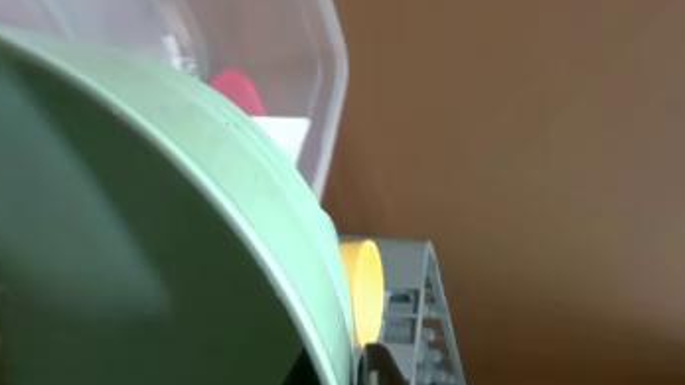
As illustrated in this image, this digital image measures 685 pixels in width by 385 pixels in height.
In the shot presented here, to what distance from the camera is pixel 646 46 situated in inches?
25.69

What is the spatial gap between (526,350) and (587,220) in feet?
1.199

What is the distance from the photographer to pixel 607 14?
634 mm

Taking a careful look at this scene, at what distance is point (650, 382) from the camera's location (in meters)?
1.131

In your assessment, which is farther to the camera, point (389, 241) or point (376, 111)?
point (376, 111)

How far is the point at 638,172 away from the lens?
2.583 ft

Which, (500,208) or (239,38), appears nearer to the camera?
(239,38)

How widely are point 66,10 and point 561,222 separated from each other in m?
0.738

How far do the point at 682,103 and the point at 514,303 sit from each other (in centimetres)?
45.5

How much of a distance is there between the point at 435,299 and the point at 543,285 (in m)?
0.290

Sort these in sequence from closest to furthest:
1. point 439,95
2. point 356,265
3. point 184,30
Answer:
1. point 184,30
2. point 356,265
3. point 439,95

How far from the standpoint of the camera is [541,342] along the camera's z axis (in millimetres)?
1119

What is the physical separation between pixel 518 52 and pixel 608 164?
0.209 meters

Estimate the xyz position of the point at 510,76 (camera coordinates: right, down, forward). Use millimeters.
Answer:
(189, -132, 714)

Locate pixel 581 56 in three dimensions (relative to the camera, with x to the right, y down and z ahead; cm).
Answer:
(25.7, -14.7, 67.7)

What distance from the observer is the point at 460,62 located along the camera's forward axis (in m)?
0.711

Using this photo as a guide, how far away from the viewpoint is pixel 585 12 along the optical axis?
63.7 centimetres

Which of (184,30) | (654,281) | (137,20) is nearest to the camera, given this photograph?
(137,20)

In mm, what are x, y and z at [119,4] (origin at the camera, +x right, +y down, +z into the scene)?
(-119, -100, 337)

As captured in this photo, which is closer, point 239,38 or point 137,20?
point 137,20

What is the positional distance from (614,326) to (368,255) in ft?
2.405

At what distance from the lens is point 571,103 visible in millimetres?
728

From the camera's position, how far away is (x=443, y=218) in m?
0.919
